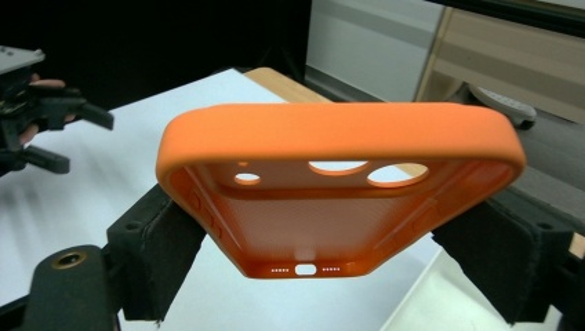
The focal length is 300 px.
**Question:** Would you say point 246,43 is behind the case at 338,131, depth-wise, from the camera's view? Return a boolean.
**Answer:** True

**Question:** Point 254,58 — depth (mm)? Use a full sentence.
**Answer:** The camera sees point 254,58 at a depth of 1533 millimetres.

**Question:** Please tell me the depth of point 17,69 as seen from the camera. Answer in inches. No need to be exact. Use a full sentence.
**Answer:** In this image, the depth of point 17,69 is roughly 13 inches.

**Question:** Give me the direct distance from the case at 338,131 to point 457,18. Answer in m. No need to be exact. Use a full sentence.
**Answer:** Between the case at 338,131 and point 457,18, the distance is 1.46 metres.

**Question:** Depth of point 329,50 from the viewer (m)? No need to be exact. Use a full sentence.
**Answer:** Point 329,50 is at a depth of 1.73 metres.

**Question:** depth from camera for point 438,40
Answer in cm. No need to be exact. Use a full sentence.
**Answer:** Along the camera's viewing axis, point 438,40 is 129 centimetres out.

